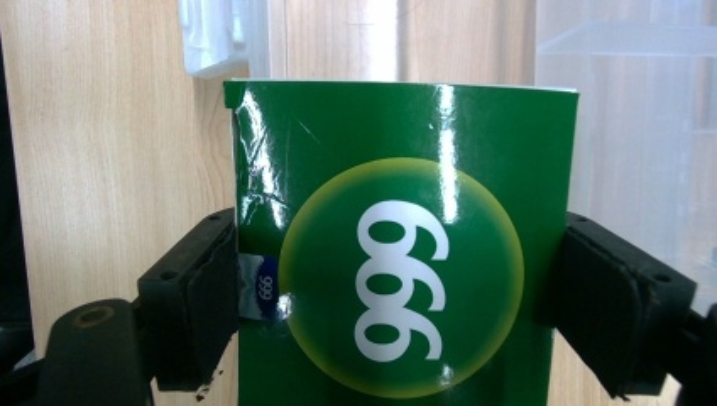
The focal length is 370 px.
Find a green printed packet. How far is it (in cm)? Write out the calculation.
Position in the image: (401, 176)
Endpoints: (239, 243), (558, 243)
Size in the image = 558 - 239 = 319 px
Actual size ≈ 7.0 cm
Distance = focal length * actual size / size in the image = 370 * 7.0 / 319 = 8.1 cm
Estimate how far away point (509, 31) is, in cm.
25.6
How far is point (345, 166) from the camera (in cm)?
7.7
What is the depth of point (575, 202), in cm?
27.5
